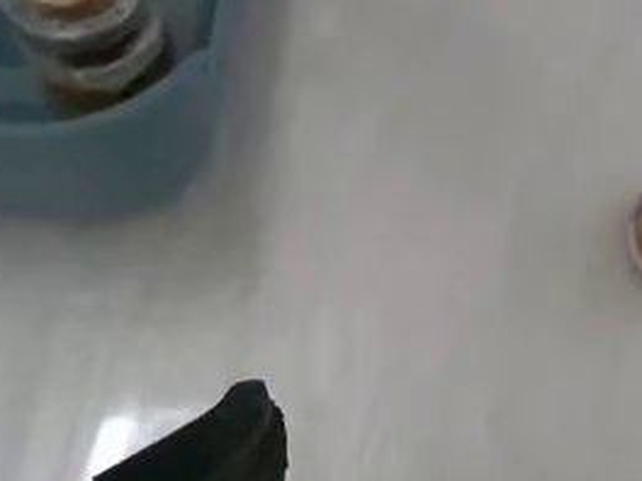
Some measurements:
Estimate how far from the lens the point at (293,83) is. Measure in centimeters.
26.3 centimeters
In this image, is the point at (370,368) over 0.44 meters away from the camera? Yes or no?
no
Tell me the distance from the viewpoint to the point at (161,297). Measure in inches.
9.5 inches
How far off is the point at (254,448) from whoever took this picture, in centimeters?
8.9 centimeters
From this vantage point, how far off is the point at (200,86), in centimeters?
19.2 centimeters
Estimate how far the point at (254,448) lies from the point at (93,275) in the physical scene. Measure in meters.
0.168 meters
